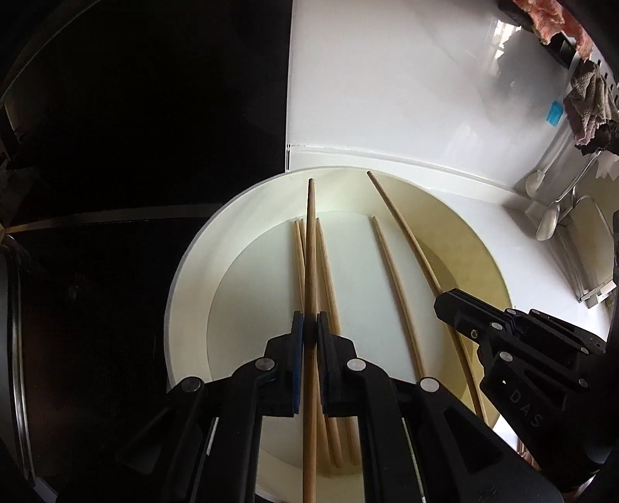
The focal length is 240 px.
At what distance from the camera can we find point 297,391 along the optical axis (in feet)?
0.235

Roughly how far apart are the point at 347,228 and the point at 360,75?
182 mm

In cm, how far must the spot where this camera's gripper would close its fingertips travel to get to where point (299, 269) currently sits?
9.2

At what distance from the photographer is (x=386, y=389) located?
0.211ft

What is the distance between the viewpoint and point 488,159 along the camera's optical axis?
0.289 metres

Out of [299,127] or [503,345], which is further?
[299,127]

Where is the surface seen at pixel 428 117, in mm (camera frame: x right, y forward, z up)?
(160, 246, 188)

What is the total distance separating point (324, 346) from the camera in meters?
0.091

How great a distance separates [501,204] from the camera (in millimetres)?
358

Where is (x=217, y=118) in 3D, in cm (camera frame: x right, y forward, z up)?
(-8.1, 17.4, 12.4)

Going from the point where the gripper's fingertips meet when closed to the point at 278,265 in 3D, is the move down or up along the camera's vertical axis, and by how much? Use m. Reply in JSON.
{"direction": "up", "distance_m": 0.028}

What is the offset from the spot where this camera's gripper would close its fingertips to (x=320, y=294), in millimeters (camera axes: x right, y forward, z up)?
(11, 77, 3)

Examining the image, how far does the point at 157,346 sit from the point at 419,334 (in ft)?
0.829

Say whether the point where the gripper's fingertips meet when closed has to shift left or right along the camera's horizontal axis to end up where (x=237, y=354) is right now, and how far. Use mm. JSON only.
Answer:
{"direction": "left", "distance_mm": 58}

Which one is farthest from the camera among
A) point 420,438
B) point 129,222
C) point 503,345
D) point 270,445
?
point 129,222

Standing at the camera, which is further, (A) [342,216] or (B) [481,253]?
(A) [342,216]

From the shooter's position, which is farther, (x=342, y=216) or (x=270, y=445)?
(x=342, y=216)

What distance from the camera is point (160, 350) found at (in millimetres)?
184

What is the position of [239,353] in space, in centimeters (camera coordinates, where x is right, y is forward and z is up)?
(-5.7, 17.7, -7.8)

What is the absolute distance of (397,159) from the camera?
31.0 centimetres

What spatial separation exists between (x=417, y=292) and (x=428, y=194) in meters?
0.101

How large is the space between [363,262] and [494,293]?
0.465ft

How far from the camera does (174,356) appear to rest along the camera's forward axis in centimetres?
12.4

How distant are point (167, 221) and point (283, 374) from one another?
0.883 feet

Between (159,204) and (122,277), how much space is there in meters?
0.106

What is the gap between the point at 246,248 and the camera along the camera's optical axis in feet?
0.747

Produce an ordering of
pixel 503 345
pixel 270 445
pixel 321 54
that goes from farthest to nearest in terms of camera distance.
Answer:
pixel 321 54 > pixel 270 445 > pixel 503 345
